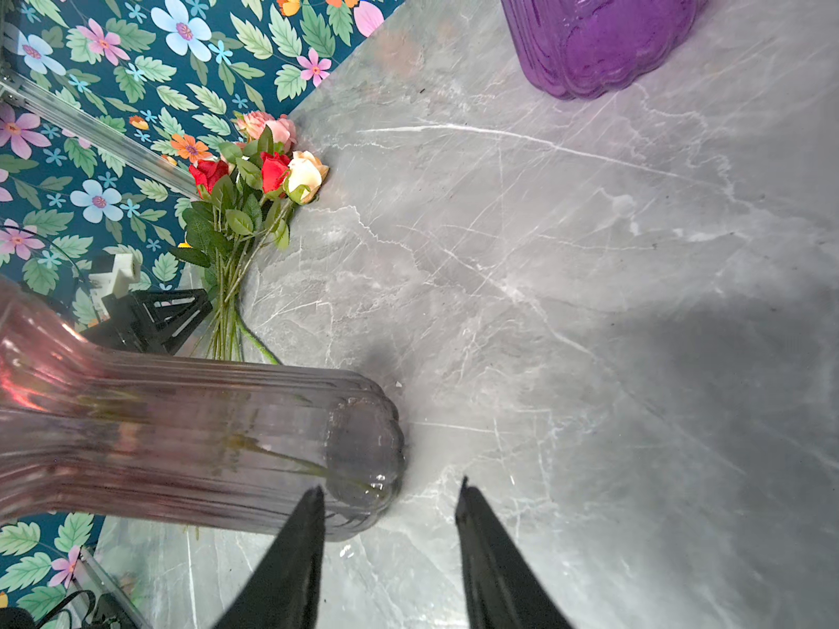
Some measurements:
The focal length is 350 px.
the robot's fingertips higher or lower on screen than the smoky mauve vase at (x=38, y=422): Lower.
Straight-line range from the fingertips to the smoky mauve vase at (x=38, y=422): 4.8 in.
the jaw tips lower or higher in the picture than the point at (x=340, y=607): Higher.
